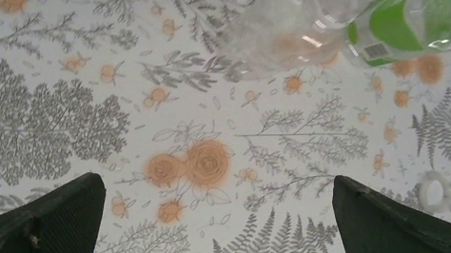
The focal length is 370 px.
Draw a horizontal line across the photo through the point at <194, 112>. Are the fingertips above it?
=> No.
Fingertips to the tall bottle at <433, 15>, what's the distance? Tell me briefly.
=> 244 mm, roughly.
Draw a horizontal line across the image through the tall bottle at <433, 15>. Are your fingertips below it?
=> Yes.
